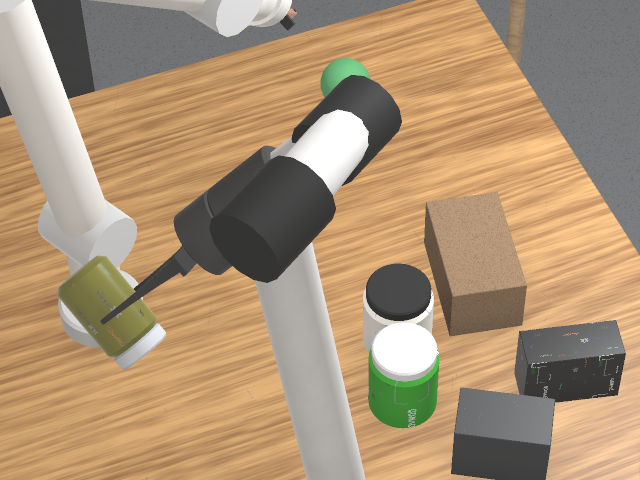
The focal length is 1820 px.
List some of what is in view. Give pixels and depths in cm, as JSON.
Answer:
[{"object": "box", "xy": [502, 435], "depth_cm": 199.8}]

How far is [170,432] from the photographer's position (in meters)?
2.11

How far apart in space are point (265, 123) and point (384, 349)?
48.4 centimetres

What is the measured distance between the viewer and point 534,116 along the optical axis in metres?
2.41

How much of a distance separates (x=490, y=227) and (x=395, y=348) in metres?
0.23

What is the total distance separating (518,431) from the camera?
2001mm

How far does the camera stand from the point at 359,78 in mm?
1658

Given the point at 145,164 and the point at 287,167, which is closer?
the point at 287,167

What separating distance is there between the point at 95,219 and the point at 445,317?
450 millimetres

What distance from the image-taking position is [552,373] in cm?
207.7

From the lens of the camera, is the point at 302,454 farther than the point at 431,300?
No

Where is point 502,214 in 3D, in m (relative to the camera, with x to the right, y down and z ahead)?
(0.221, -0.031, 2.203)

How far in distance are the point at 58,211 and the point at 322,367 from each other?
56.1 centimetres

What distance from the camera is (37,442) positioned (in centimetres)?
210.2

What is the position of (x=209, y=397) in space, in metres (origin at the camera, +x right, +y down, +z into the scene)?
(-0.130, 0.185, 2.138)

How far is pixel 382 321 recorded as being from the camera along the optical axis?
2.10m

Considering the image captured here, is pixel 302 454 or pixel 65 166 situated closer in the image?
pixel 302 454

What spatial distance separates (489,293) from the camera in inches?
84.01
